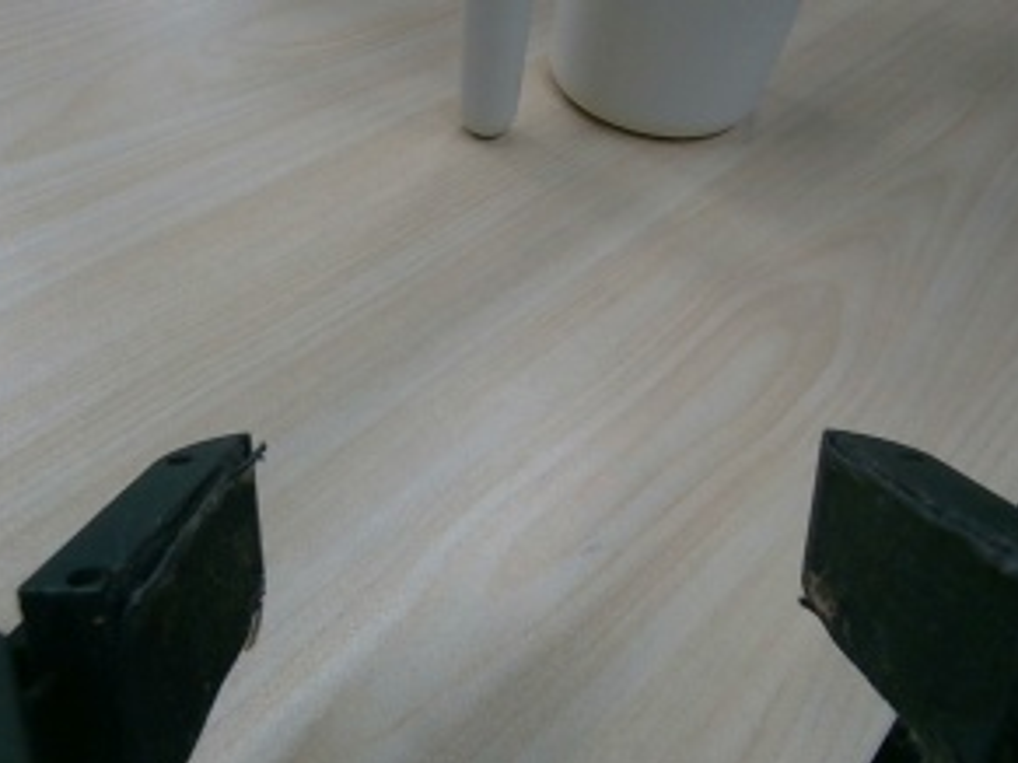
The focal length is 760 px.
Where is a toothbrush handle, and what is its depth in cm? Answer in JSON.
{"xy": [495, 71], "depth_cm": 20.9}
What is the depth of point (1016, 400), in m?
0.18
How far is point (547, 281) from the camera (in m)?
0.19
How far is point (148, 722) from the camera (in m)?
0.07
